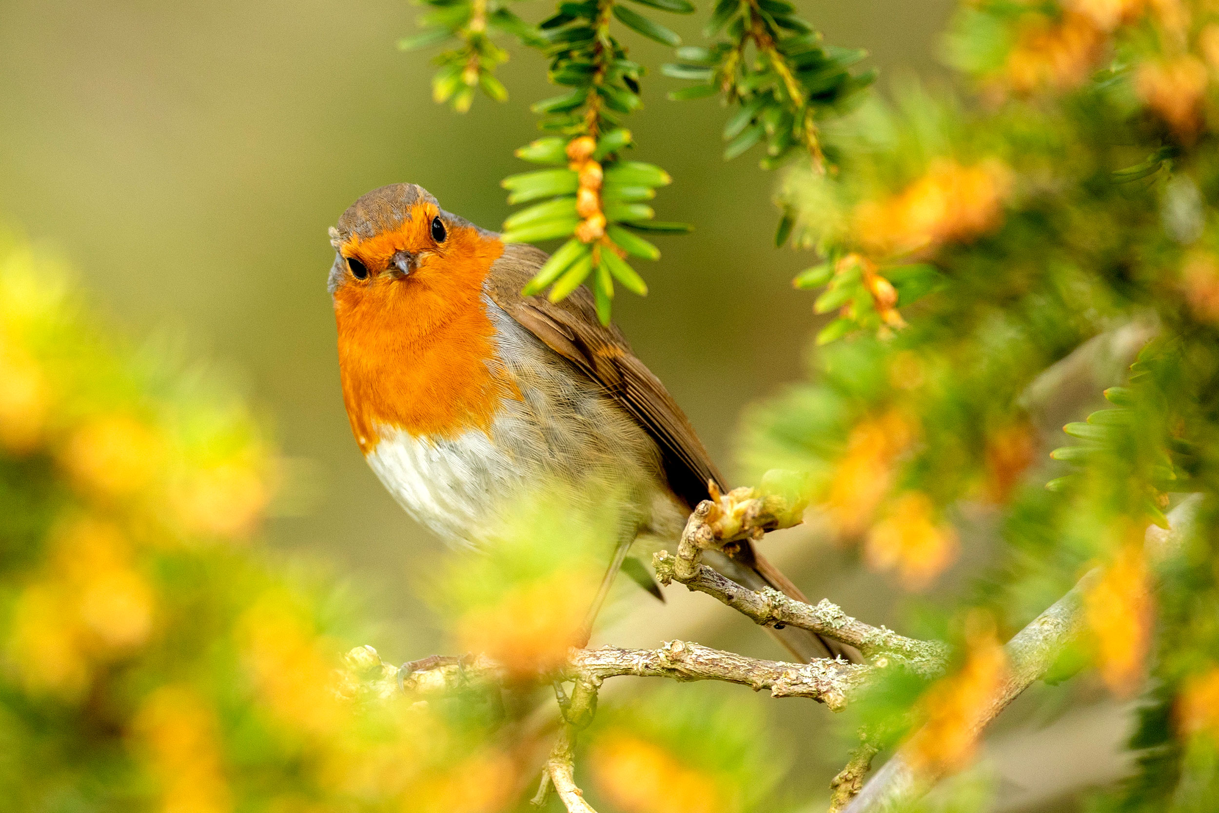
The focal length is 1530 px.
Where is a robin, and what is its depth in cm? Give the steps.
Pixel: (507, 389)
Endpoints: (332, 243), (851, 652)
Size in pixels = sqrt((851 - 332)**2 + (652 - 243)**2) = 661 px
True size ~ 12.7 cm
Depth = focal length * true size / size in pixels = 1530 * 12.7 / 661 = 29.4 cm
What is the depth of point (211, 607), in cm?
17.7
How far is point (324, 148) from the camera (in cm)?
40.4
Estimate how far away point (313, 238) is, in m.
0.405
